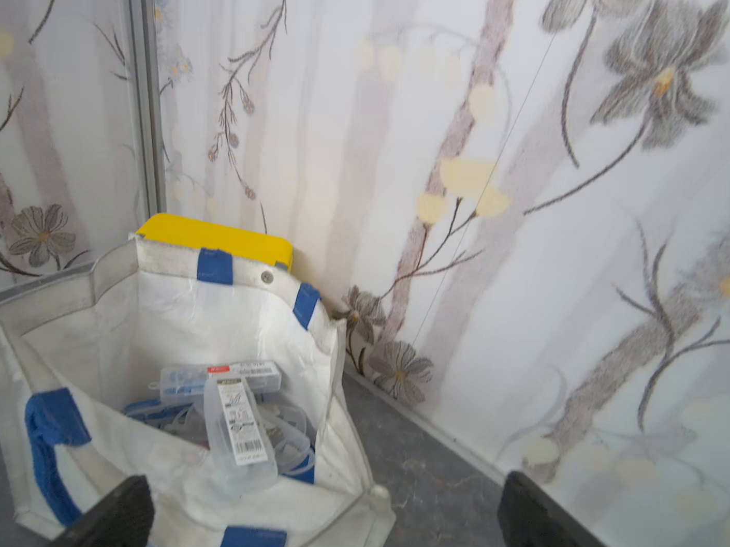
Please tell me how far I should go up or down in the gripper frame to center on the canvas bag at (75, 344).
Down: 6.9 centimetres.
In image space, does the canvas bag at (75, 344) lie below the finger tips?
No.
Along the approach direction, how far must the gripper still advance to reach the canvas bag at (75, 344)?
Around 17.5 centimetres.
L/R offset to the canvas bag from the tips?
Left: 20.0 centimetres.
